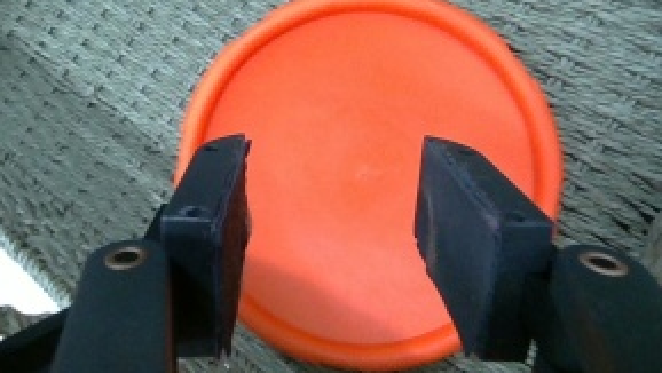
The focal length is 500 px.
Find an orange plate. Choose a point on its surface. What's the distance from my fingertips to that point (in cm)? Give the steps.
Where the fingertips would meet: at (322, 175), depth ≈ 11.2 cm
Orange plate: at (369, 69), depth ≈ 21.3 cm
Ahead = object depth - fingertip depth = 21.3 - 11.2 = 10.1 cm
Right of the fingertips ≈ 2.9 cm
Down from the fingertips ≈ -3.8 cm
Distance = sqrt(ahead^2 + right^2 + down^2) = sqrt(10.1^2 + 2.9^2 + (-3.8)^2) = 11.2 cm
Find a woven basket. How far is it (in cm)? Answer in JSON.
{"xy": [21, 8], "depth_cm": 31.0}
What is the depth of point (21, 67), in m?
0.300
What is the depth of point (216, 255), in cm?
7.4
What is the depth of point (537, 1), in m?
0.217
